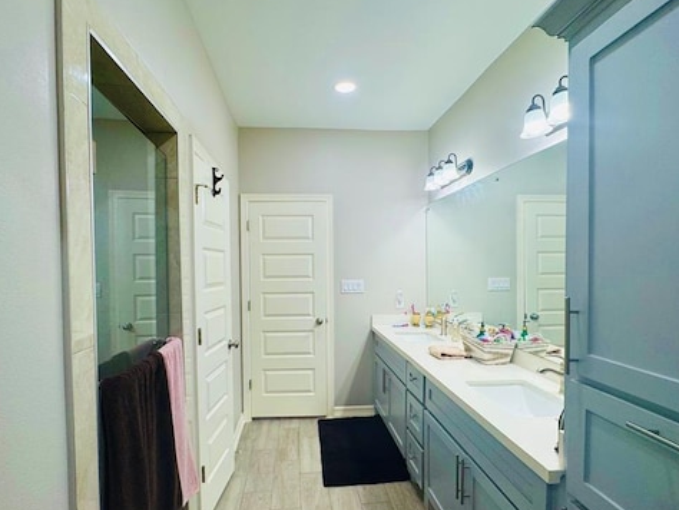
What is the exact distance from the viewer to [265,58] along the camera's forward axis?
2.36 meters

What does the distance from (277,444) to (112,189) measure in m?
2.30

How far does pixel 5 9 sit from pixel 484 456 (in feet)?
5.98

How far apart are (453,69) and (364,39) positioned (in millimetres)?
691

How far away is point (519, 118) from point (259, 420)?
310 centimetres

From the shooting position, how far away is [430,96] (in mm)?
2944

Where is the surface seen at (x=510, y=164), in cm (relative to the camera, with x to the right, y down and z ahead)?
(100, -53, 233)

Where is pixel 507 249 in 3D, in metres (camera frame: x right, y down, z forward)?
(1.00, -0.02, 2.34)

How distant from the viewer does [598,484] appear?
95 cm

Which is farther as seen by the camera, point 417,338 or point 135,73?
point 417,338

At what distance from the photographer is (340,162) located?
3.58 m

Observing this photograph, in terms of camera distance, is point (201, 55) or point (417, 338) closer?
point (201, 55)

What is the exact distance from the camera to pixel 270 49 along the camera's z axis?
89.3 inches

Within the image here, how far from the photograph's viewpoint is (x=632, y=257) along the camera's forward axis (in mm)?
895

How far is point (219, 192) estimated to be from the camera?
7.81ft

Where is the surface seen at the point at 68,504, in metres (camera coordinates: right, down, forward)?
(-0.59, 0.54, 0.78)

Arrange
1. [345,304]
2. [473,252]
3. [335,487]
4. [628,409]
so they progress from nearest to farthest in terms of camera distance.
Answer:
[628,409] → [335,487] → [473,252] → [345,304]

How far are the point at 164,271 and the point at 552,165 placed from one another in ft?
6.21

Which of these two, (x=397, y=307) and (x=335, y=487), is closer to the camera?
(x=335, y=487)

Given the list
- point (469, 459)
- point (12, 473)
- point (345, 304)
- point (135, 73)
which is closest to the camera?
point (12, 473)

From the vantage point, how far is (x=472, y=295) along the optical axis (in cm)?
280

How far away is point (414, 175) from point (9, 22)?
327 cm

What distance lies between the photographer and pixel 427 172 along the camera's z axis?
12.1 ft
